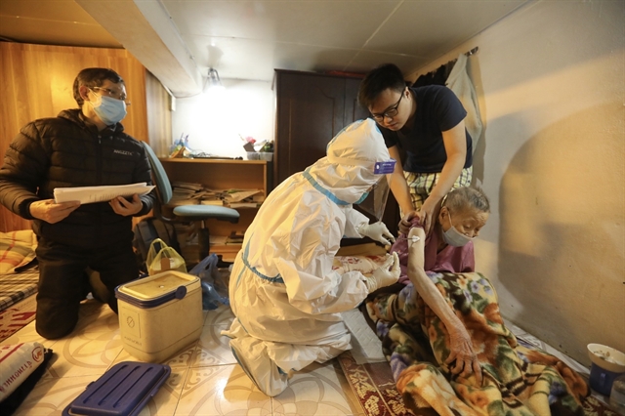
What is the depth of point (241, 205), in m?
2.621
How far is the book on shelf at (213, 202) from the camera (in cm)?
257.4
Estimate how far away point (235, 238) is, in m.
2.797
